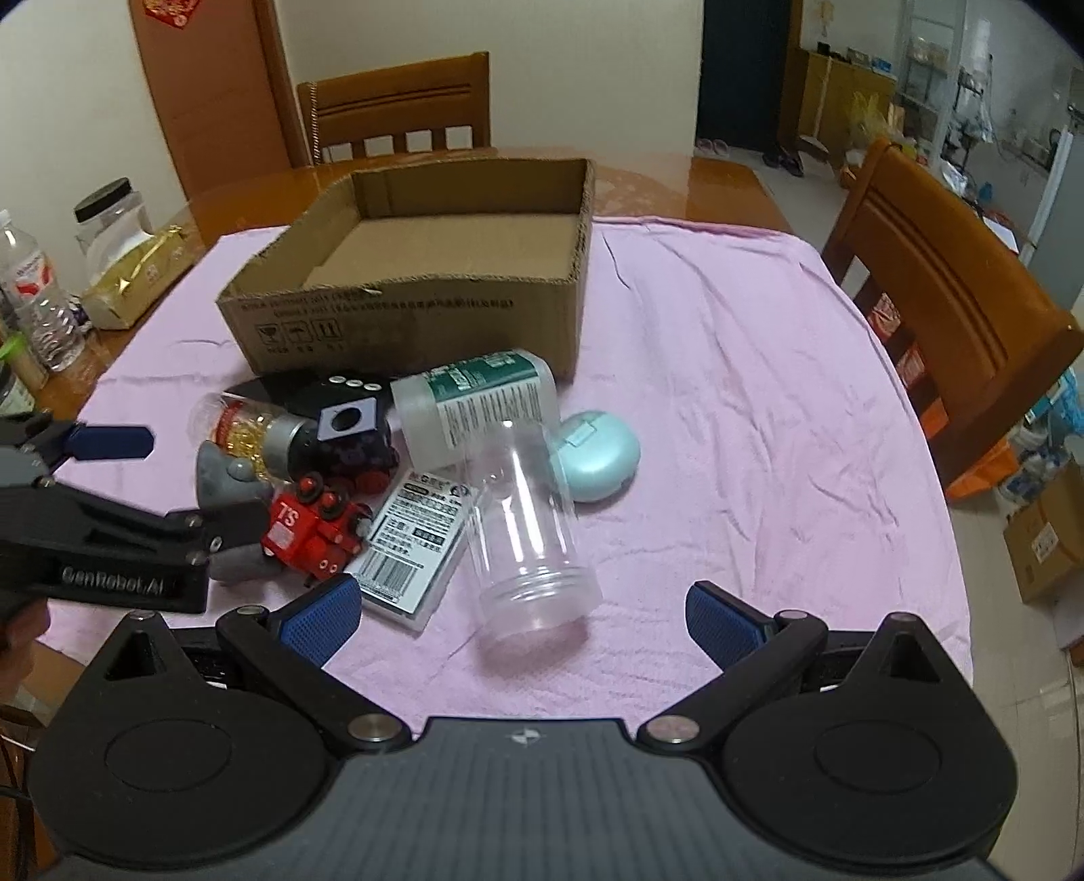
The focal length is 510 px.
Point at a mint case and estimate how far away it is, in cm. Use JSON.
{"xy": [597, 453], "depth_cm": 26.6}
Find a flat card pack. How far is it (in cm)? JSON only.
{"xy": [414, 536], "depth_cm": 25.4}
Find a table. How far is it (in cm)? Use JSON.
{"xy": [719, 182], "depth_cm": 54.8}
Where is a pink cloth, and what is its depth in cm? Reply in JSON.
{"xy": [732, 419], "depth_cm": 29.8}
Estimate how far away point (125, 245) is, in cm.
43.0
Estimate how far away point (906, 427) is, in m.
0.286
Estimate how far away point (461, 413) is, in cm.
25.1
